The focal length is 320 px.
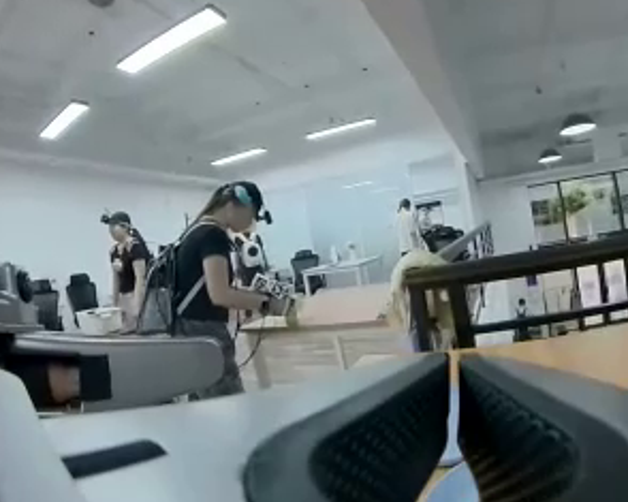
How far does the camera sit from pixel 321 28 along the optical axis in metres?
3.40

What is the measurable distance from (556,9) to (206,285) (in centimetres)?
421.6

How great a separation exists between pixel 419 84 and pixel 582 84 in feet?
13.43

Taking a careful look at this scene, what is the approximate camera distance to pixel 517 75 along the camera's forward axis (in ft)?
12.06

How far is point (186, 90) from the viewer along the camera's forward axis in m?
4.73

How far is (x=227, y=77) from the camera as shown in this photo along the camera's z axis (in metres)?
4.46

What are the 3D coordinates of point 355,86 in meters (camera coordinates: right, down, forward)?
(0.511, -2.574, 4.732)

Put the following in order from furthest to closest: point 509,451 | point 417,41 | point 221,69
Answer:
point 221,69, point 417,41, point 509,451

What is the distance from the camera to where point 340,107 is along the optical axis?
5316 mm

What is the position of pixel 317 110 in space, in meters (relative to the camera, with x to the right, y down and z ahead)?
(-0.061, -2.429, 5.482)

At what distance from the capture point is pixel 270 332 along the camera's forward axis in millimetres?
1834

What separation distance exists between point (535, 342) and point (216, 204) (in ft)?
5.13

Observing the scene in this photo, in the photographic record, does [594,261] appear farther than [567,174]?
No

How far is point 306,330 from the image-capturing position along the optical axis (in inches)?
67.04

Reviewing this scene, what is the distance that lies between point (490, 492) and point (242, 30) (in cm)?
433.5

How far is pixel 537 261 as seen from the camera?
83.8 cm

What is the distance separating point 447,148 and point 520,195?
1999 mm

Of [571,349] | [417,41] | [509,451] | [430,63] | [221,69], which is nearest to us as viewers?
[509,451]

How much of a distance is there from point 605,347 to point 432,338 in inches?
24.19

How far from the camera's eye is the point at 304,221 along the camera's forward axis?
624.4cm

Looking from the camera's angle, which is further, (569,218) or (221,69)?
(569,218)

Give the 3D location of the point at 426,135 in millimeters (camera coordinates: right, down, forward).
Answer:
(1818, -1981, 5046)

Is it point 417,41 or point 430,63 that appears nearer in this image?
point 417,41
